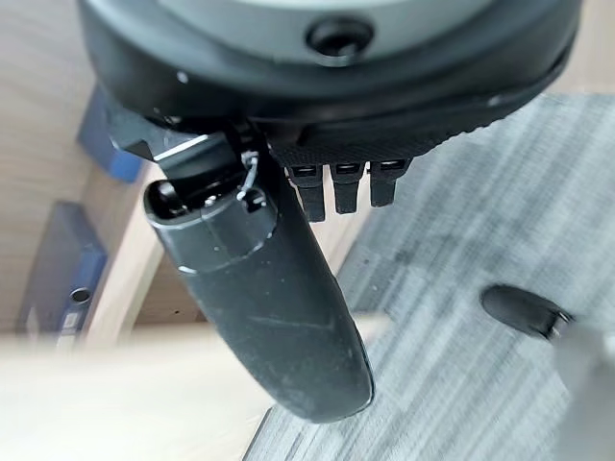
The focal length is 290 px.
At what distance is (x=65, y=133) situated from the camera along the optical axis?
51.8cm

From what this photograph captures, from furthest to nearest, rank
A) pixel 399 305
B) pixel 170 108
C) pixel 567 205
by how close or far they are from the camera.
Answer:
pixel 399 305, pixel 567 205, pixel 170 108

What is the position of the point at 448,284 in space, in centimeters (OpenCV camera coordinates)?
(27.8, 8.7, 57.1)

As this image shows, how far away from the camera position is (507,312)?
50.9 cm

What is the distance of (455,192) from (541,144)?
15.8 centimetres

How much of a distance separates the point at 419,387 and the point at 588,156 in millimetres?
510

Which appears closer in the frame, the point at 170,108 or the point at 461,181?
the point at 170,108

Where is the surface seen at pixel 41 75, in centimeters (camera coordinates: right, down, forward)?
(-43.3, -27.0, 46.5)

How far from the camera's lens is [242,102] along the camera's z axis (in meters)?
0.051

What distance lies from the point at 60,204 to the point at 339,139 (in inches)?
26.17

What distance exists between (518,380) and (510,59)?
0.616 m

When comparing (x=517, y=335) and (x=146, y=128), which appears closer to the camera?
(x=146, y=128)

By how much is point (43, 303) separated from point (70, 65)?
1.304 ft

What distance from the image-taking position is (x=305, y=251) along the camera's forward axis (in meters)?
0.071

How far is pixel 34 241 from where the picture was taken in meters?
0.552

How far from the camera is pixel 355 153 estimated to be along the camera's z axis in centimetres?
7.3

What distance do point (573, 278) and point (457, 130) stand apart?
58.0 cm

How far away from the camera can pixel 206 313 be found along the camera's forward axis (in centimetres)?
7.0

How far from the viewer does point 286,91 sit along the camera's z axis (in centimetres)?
4.9

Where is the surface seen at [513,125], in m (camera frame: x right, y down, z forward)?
(0.390, -0.218, 0.546)

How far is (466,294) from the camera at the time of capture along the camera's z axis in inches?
21.76

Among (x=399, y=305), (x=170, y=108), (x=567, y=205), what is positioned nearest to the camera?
(x=170, y=108)

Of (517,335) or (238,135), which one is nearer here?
(238,135)
